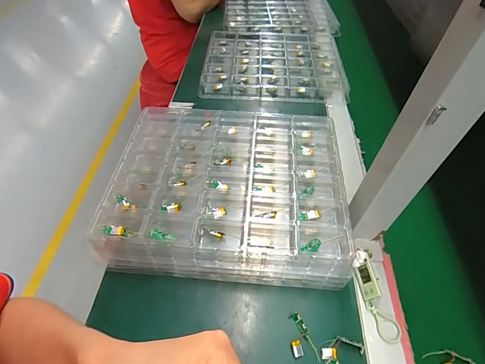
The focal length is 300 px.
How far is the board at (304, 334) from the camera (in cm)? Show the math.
Edges: (290, 314), (321, 360)
Physical size ≈ 5.8 cm
Apparent size = sqrt((321 - 290)^2 + (360 - 314)^2) = 55 px
Depth = focal length * physical size / apparent size = 300 * 5.8 / 55 = 31.6 cm
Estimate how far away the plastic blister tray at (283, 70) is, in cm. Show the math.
Edges: (200, 76), (347, 80)
Physical size ≈ 33.0 cm
Apparent size = sqrt((347 - 200)^2 + (80 - 76)^2) = 147 px
Depth = focal length * physical size / apparent size = 300 * 33.0 / 147 = 67.3 cm
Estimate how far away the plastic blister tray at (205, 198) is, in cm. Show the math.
Edges: (91, 223), (353, 240)
Physical size ≈ 36.4 cm
Apparent size = sqrt((353 - 91)^2 + (240 - 223)^2) = 263 px
Depth = focal length * physical size / apparent size = 300 * 36.4 / 263 = 41.5 cm
